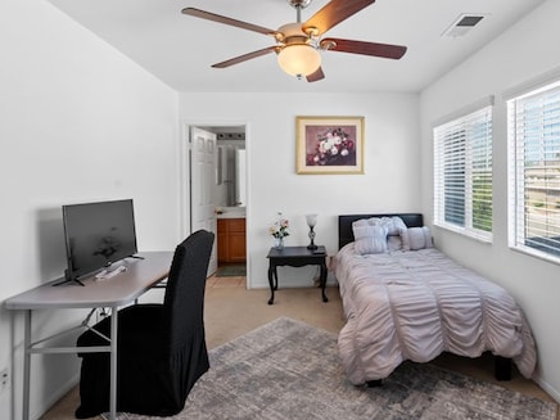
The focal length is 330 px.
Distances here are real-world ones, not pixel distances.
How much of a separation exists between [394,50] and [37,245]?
253cm

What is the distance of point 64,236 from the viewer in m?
2.33

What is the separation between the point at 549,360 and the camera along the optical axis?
2.00 meters

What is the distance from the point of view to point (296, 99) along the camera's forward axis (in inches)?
168

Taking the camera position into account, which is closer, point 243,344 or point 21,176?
point 21,176

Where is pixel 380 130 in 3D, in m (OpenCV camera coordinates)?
(1.37, -1.07, 4.23)

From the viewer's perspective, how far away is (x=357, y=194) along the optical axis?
431cm

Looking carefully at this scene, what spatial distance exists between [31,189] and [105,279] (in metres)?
0.70

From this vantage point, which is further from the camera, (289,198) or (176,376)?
(289,198)

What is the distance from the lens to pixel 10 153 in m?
2.08

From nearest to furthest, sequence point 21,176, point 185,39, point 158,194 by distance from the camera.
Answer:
point 21,176 → point 185,39 → point 158,194

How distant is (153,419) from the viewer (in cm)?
219

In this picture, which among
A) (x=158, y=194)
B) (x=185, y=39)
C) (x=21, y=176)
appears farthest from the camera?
(x=158, y=194)

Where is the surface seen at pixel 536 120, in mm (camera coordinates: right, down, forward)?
(1824, -638, 2079)

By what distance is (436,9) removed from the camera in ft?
6.68

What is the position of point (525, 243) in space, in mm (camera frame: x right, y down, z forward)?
(1869, 255, 2279)

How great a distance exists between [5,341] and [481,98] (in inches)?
146

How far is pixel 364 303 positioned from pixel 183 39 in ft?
8.25

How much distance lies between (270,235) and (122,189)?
1.85 meters

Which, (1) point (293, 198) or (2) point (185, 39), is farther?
(1) point (293, 198)

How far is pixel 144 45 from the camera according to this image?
294 cm

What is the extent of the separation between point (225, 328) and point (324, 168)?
2.22m

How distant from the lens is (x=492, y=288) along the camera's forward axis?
2299 mm
